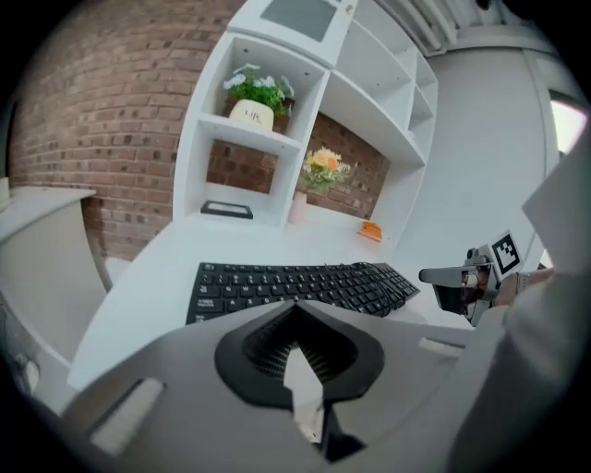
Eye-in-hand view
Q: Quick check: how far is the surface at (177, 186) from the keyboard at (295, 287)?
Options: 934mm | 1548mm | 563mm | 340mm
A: 340mm
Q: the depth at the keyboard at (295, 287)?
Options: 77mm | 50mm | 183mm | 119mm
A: 183mm
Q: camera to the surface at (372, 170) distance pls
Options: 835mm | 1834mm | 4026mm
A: 835mm
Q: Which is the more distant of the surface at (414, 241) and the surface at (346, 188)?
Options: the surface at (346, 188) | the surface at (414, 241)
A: the surface at (346, 188)
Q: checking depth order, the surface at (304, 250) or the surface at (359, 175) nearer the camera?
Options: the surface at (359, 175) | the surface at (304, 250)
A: the surface at (304, 250)
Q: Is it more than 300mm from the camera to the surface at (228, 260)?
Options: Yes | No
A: No
